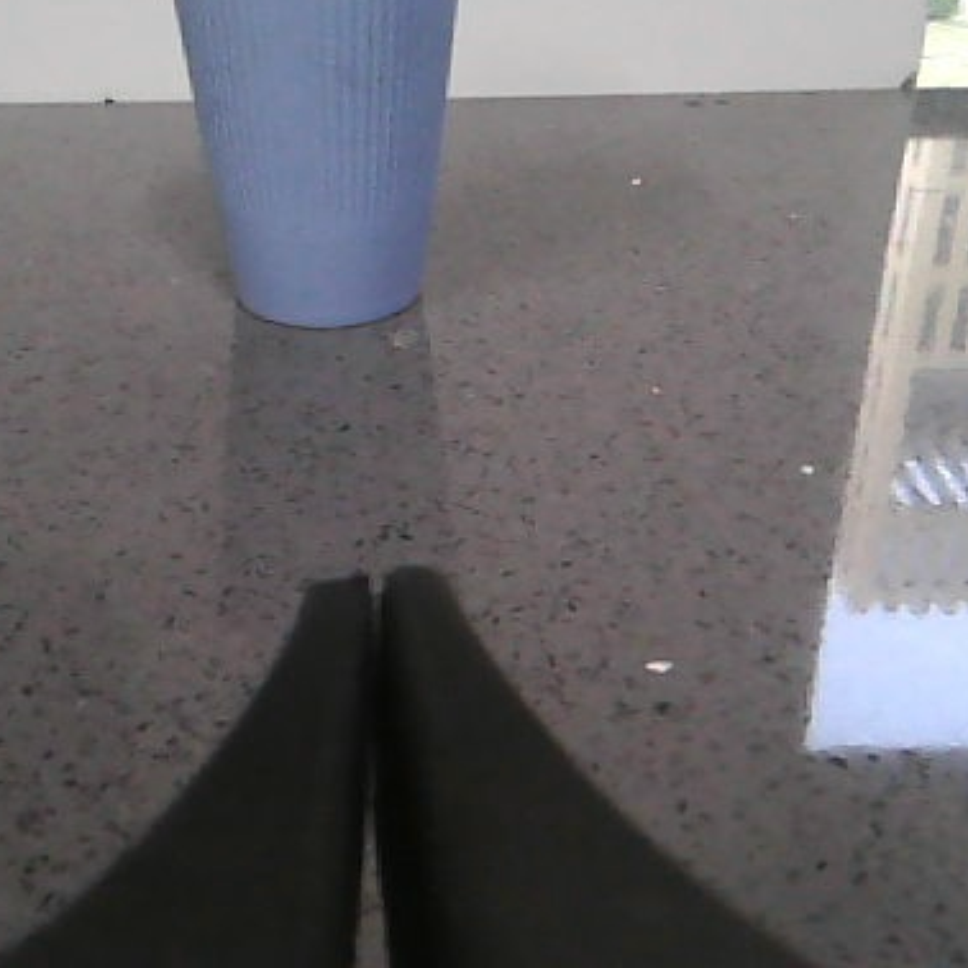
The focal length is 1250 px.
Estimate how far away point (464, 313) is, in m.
0.363
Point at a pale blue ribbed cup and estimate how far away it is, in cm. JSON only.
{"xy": [316, 113], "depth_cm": 31.1}
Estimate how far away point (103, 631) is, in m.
0.239
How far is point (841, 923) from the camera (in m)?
0.180
